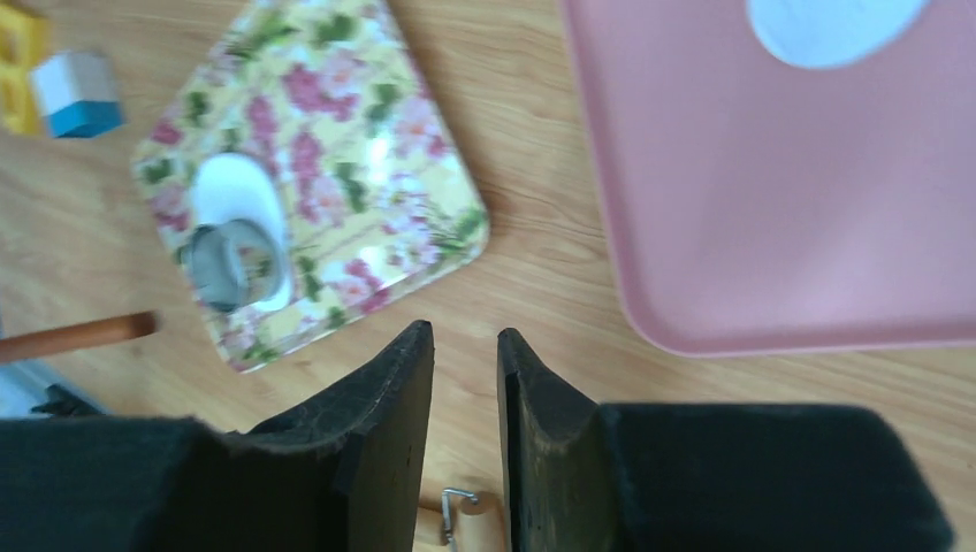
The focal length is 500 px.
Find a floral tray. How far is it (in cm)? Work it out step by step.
Location: (306, 98)
Edge pixels: (229, 31), (368, 312)
Apparent size = sqrt((368 - 229)^2 + (312 - 31)^2) = 313 px
Actual size ≈ 21.5 cm
Depth = focal length * actual size / apparent size = 500 * 21.5 / 313 = 34.3 cm
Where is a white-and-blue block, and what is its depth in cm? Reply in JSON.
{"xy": [73, 79], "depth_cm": 41.2}
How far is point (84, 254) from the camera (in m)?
0.538
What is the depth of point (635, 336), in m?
0.270
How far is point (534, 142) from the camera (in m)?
0.269
